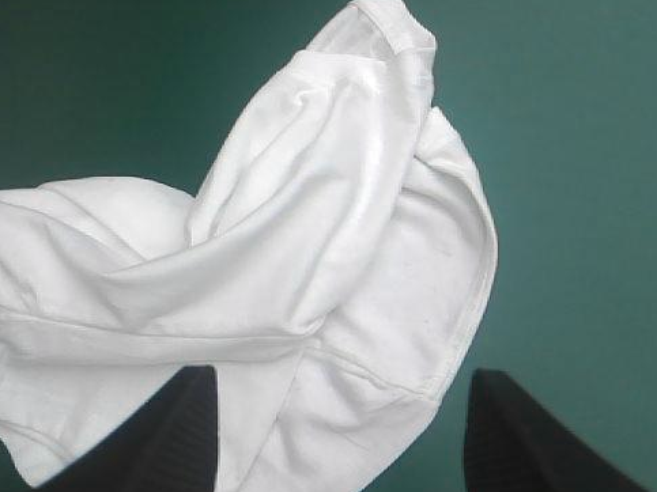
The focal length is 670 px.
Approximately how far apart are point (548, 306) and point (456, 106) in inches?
5.47

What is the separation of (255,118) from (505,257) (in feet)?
0.595

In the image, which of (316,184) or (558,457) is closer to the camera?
(558,457)

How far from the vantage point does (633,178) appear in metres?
0.410

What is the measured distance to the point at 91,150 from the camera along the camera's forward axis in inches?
17.34

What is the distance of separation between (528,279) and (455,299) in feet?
0.150

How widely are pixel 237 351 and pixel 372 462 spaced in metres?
0.099

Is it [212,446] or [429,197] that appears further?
[429,197]

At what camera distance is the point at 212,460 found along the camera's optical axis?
0.382 feet

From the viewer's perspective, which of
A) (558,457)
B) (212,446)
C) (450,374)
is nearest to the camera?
(558,457)

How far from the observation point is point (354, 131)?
1.404 ft

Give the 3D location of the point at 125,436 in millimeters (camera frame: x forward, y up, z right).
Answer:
(93, -26, -28)

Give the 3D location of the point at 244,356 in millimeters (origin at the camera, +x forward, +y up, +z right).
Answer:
(394, -65, -49)

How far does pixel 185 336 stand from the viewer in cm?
39.7

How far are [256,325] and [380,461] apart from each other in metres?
0.104

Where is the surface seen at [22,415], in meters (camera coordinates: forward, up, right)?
(0.393, -0.098, -0.176)

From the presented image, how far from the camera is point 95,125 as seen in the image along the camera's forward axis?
44.5cm

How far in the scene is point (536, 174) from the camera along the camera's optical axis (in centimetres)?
41.5

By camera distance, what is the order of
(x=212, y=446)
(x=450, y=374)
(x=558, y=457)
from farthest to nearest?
(x=450, y=374), (x=212, y=446), (x=558, y=457)

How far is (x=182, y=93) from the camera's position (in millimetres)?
448

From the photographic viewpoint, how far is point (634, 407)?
375 mm

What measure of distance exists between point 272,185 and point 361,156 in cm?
5.9

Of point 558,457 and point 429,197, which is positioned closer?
point 558,457
